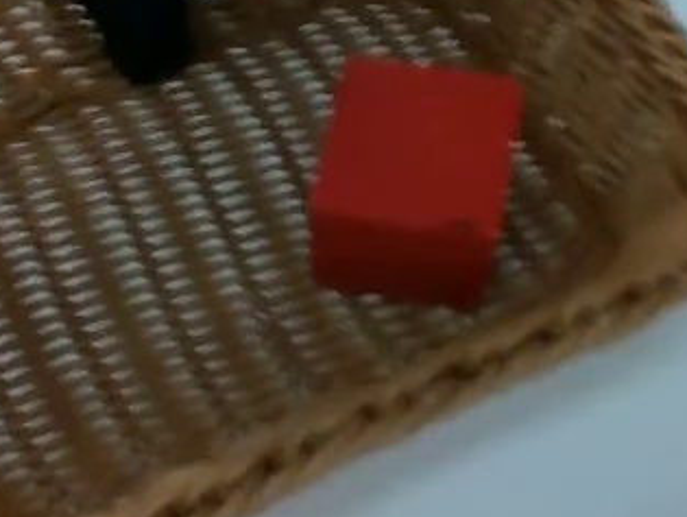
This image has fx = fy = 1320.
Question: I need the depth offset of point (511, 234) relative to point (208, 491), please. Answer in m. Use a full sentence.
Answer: Relative to the camera, point (511, 234) is deeper than point (208, 491) by 0.167 m.

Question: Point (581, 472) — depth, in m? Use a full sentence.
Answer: Along the camera's viewing axis, point (581, 472) is 0.497 m out.

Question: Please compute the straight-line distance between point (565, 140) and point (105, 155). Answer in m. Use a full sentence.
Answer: In the real scene, point (565, 140) and point (105, 155) are separated by 0.186 m, point to point.

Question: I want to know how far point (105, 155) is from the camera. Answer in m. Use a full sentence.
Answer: In camera coordinates, point (105, 155) has a depth of 0.548 m.

